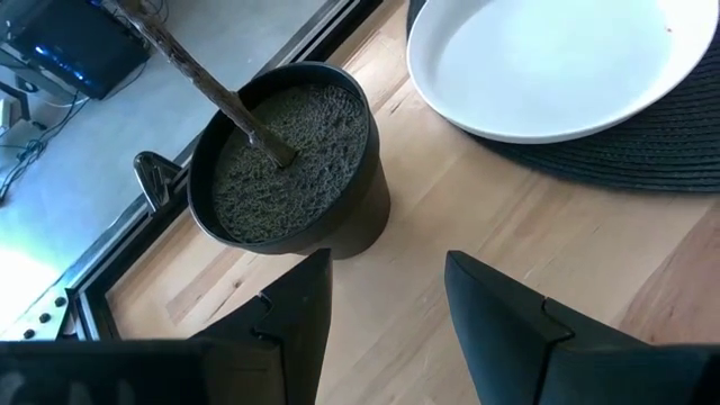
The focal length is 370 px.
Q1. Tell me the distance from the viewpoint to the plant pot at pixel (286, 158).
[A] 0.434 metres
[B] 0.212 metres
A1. B

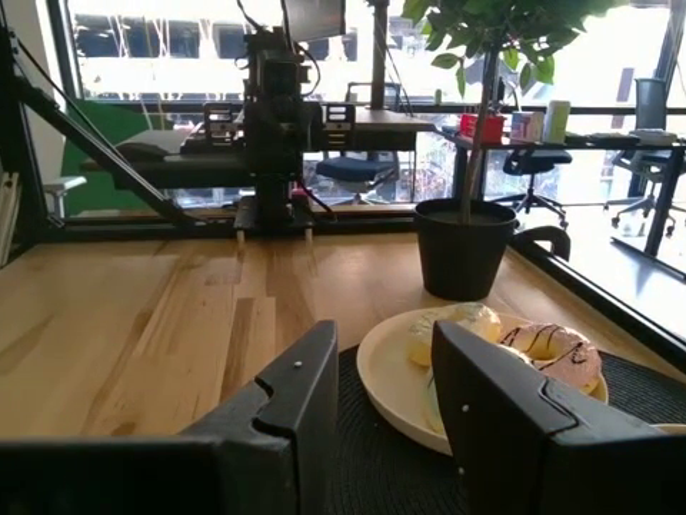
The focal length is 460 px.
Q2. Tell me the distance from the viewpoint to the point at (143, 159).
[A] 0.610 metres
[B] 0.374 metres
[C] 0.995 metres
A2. C

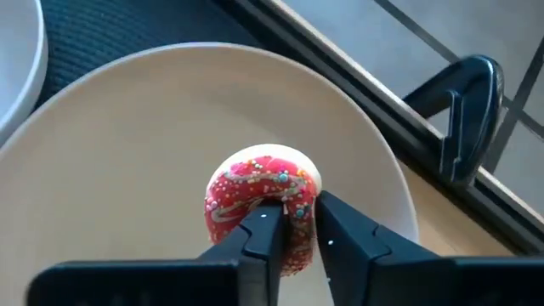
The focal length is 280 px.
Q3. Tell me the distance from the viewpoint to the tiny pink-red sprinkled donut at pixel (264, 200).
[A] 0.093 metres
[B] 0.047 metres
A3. A

